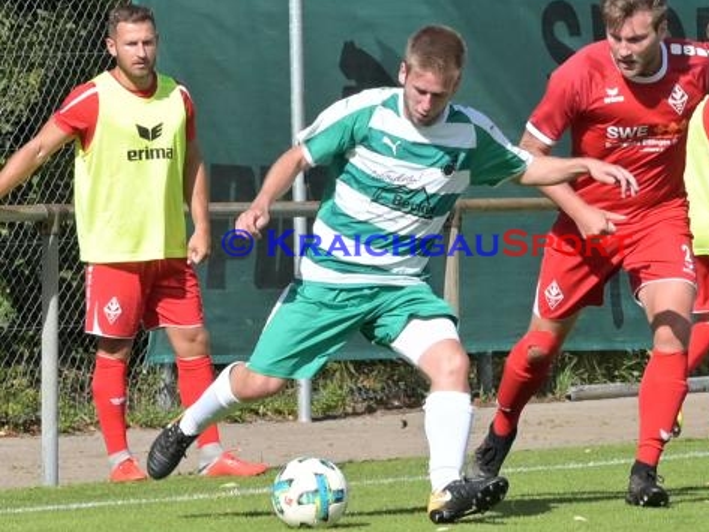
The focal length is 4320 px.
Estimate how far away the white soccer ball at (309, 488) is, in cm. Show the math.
Edges: (270, 492), (348, 492)
Physical span: about 28.6 cm
Span in the image = 348 - 270 = 78 px
Depth = focal length * physical span / span in the image = 4320 * 28.6 / 78 = 1584.0 cm
